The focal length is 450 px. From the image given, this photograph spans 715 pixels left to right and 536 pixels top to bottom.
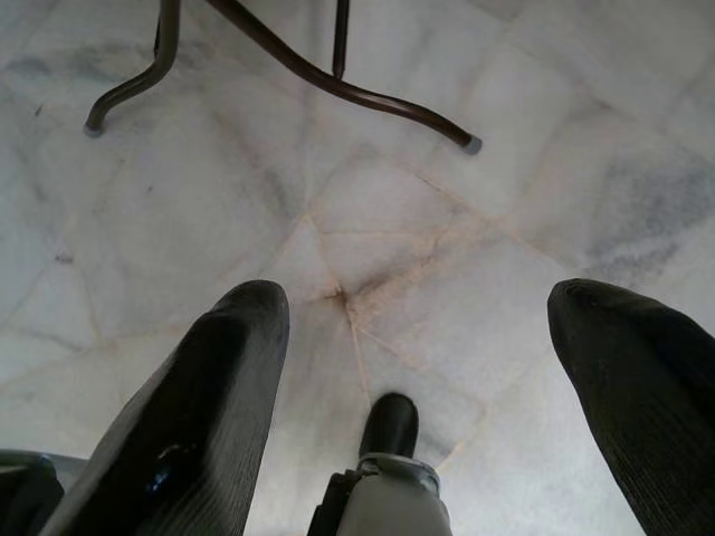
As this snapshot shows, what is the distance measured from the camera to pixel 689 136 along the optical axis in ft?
2.192

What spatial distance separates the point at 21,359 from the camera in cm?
71.8

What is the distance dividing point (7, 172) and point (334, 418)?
728 millimetres

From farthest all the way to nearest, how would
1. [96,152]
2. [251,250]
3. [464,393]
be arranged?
[96,152] > [251,250] > [464,393]

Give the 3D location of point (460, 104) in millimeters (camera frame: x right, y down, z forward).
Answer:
(161, -255, 706)

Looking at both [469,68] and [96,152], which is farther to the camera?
[96,152]

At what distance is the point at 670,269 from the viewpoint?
0.636 m

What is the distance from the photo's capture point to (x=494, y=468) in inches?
24.34

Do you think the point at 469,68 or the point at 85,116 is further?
the point at 85,116

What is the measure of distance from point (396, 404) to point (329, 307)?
16.9 cm

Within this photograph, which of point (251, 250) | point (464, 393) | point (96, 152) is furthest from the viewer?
point (96, 152)

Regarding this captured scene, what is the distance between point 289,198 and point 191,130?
0.223 m

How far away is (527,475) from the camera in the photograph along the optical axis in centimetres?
61.3

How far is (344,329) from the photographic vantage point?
66.6 centimetres

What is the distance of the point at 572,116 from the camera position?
689 millimetres

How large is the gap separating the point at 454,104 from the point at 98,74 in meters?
0.656

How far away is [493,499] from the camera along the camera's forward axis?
0.613 meters

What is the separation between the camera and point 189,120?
771 millimetres

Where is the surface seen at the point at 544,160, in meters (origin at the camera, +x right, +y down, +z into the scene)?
(0.282, -0.161, 0.679)

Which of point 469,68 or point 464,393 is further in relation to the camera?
point 469,68

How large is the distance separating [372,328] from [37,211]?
61.4 centimetres

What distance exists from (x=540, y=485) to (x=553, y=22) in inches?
28.06

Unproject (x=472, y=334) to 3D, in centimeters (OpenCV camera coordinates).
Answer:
(16.3, 9.8, 64.7)
